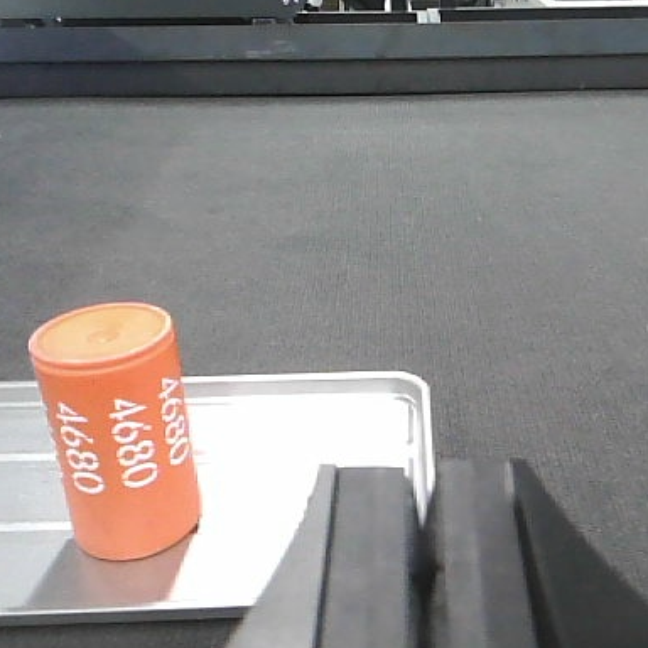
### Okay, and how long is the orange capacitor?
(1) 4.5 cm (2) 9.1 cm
(2)

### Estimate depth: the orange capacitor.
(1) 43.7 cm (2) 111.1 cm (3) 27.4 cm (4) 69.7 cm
(3)

